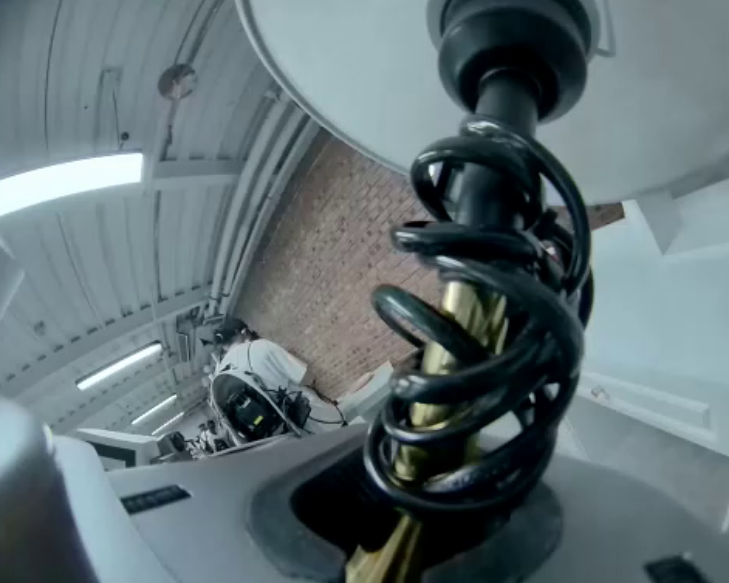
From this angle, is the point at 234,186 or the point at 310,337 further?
the point at 310,337

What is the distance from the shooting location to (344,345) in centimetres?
223.3

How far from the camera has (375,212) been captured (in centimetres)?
163.4

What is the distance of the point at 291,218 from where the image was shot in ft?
7.051

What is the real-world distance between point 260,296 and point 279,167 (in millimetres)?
1564

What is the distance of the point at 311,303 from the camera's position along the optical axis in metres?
2.320

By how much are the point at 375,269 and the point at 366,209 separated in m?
0.445

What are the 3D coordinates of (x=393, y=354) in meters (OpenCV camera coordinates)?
(0.238, 0.533, 1.907)

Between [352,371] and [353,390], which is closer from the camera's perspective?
[353,390]

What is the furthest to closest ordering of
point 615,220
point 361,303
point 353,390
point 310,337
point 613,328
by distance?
point 310,337, point 361,303, point 353,390, point 615,220, point 613,328

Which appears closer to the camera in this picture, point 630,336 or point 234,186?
point 630,336

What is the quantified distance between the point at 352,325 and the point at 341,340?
25.6cm

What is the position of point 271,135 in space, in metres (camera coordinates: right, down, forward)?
(-0.673, -1.076, 1.480)

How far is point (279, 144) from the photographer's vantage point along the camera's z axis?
5.270ft

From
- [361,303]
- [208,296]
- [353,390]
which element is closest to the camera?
[353,390]

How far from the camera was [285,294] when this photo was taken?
254.2cm

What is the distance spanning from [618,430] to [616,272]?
43.3 cm

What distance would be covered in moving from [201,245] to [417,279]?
7.742 ft

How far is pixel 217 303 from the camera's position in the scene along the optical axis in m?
3.006

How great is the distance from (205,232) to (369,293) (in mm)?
1911

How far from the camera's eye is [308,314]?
2403 mm

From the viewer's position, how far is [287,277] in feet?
7.973

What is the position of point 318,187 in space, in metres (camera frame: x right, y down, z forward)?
(-0.393, -0.842, 1.877)
